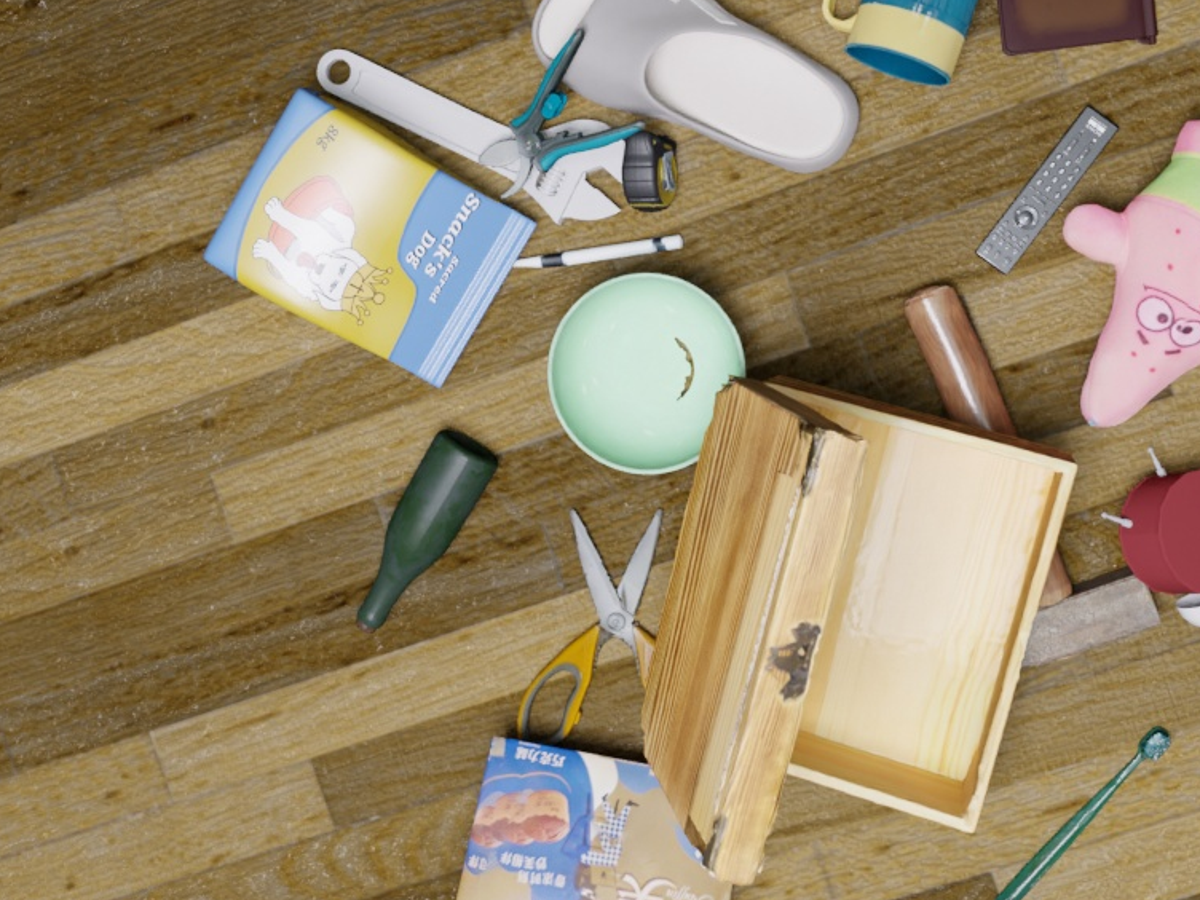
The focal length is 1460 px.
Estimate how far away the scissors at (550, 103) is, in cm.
111.4
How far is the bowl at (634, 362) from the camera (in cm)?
112.7
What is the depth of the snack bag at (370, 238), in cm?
114.1
